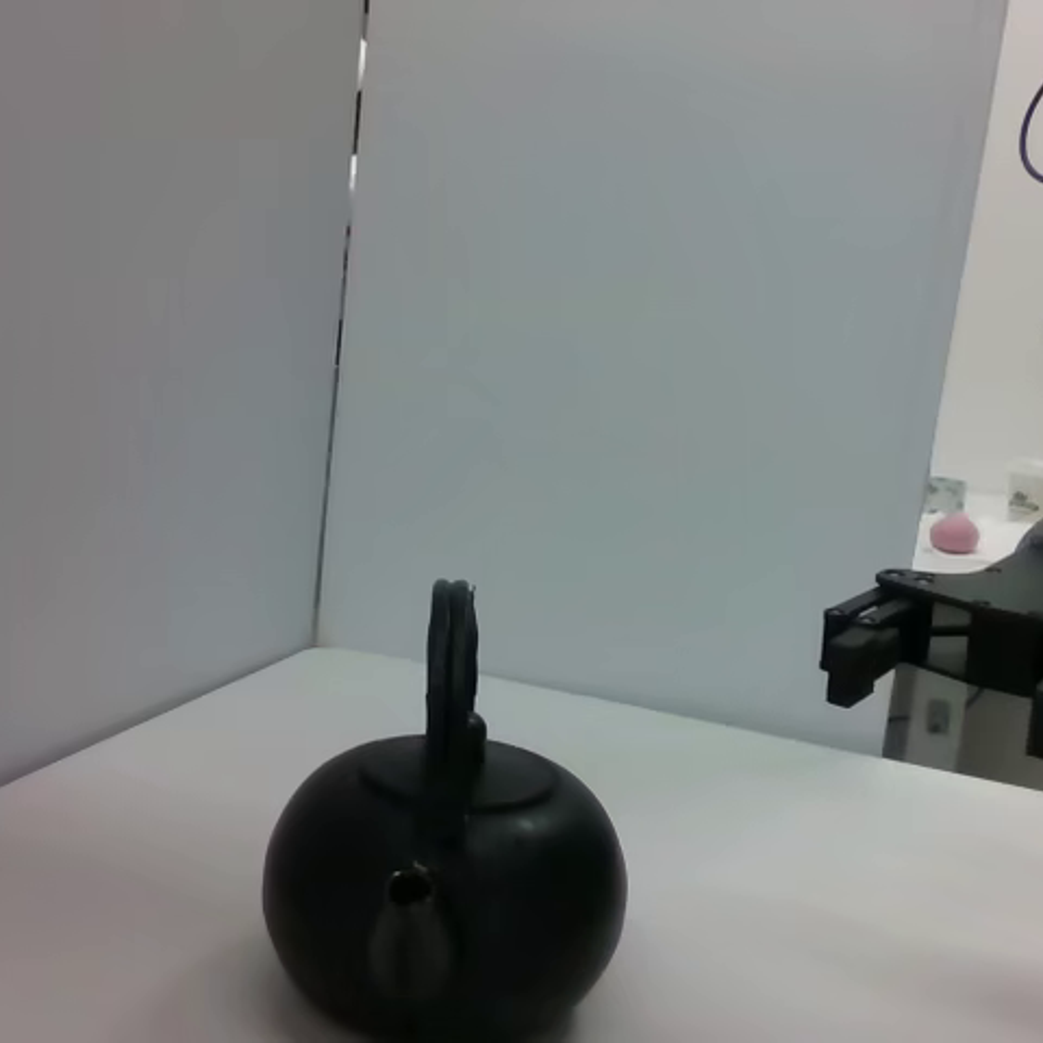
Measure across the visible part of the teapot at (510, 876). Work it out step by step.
Actual size ≈ 12.3 cm
Opposite edges: (334, 758), (616, 947)
Size in pixels = √((616 − 334)² + (947 − 758)²) = 339 px
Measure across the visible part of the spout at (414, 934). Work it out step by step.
Actual size ≈ 2.6 cm
Opposite edges: (372, 934), (450, 934)
Size in pixels = 450 − 372 = 78 px
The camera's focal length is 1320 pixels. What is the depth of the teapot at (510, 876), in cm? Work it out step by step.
Depth = focal length × actual size / size in pixels = 1320 × 12.3 / 339 = 47.9 cm
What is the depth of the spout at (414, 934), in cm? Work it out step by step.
Depth = focal length × actual size / size in pixels = 1320 × 2.6 / 78 = 44.0 cm
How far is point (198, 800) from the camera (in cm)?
65.6
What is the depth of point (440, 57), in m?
0.859
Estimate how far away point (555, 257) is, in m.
0.855
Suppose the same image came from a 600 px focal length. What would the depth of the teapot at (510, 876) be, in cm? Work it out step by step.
Depth = focal length × actual size / size in pixels = 600 × 12.3 / 339 = 21.8 cm
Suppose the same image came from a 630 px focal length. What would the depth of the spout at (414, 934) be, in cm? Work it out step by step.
Depth = focal length × actual size / size in pixels = 630 × 2.6 / 78 = 21.0 cm
